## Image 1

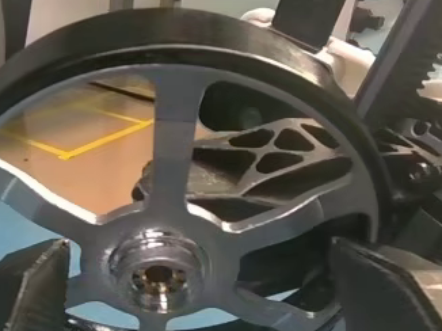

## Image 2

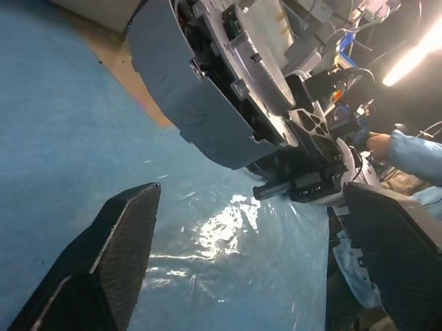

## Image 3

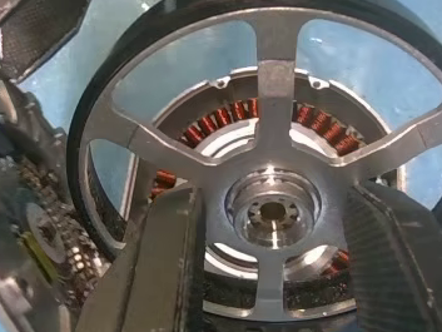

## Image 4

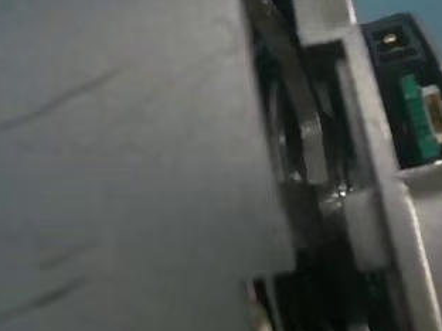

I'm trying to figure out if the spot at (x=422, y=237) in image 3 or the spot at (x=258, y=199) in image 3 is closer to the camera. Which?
The spot at (x=422, y=237) in image 3 is closest.
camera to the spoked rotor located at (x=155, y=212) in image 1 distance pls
Maybe 0.100 m.
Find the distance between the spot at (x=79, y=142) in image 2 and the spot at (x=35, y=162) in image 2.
Around 0.062 m, point to point.
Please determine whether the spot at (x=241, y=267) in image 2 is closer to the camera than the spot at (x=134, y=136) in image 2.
Yep
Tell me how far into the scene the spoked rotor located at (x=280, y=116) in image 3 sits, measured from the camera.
I'd estimate 0.092 m.
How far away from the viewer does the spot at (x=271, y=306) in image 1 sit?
Roughly 0.118 m from the viewpoint.
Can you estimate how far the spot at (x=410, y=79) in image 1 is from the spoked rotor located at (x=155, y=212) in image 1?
0.088 m or so.
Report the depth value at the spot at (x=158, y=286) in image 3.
I'd say 0.066 m.
